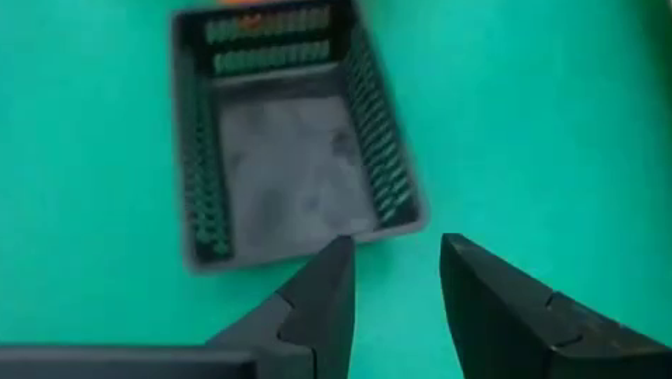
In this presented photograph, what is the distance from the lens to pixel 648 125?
0.294 meters

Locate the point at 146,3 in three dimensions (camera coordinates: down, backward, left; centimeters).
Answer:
(-13.5, -32.9, 13.8)

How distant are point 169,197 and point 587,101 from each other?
278 mm

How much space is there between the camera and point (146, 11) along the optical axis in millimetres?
326

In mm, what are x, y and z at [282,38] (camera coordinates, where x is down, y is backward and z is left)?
(-95, -284, 33)

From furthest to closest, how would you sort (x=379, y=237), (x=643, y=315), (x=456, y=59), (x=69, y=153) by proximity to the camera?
(x=456, y=59), (x=69, y=153), (x=643, y=315), (x=379, y=237)

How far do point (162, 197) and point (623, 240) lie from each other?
27.3cm

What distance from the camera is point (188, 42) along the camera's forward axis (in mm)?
264

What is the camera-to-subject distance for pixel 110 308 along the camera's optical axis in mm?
244

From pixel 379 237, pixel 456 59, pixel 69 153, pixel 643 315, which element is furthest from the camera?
pixel 456 59

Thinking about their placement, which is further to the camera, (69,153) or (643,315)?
(69,153)

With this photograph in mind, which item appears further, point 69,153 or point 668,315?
point 69,153

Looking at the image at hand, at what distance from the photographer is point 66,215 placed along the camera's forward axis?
0.865 ft

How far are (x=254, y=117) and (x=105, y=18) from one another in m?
0.139

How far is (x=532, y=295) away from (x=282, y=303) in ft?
0.130

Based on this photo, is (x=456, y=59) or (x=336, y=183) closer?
(x=336, y=183)

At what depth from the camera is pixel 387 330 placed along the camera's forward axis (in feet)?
0.791

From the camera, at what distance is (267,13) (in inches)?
10.51

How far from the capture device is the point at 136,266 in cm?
25.3

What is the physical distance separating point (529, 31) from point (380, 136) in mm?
165

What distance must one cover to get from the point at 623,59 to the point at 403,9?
163mm

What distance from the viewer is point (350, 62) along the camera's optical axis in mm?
288

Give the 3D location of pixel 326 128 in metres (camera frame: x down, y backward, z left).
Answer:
(-0.039, -0.288, 0.006)
